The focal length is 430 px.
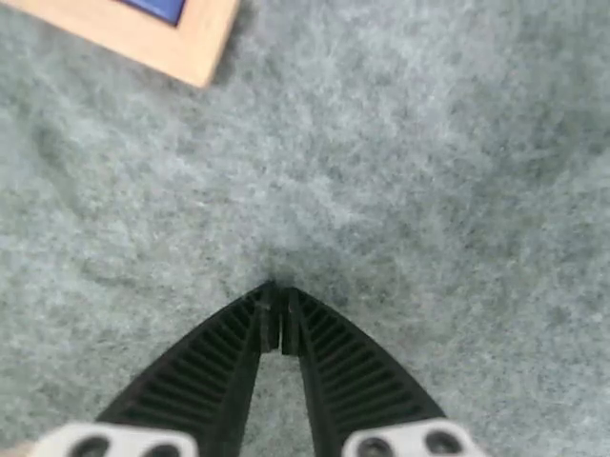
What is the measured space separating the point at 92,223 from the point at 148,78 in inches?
1.53

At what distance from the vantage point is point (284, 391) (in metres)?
0.126

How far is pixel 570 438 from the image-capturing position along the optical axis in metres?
0.141

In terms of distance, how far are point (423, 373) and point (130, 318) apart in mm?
86

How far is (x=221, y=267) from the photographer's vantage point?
0.377 ft

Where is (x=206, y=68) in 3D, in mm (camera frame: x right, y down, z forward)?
(-23, -35, 93)

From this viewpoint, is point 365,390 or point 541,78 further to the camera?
point 541,78

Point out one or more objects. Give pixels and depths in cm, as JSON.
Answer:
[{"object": "grey worktop", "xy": [429, 144], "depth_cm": 11.0}]

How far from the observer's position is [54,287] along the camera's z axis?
0.372 feet

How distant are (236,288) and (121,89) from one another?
5.7 cm

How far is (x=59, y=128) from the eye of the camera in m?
0.102

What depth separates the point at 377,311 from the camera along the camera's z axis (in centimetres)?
12.2

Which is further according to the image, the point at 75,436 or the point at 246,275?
the point at 246,275

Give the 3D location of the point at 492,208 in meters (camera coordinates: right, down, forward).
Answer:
(0.048, -0.005, 0.116)

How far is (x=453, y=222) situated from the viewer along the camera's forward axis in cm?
11.6

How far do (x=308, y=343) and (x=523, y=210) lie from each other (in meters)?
0.068

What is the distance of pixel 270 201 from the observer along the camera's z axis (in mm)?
111

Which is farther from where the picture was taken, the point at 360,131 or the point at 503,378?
the point at 503,378
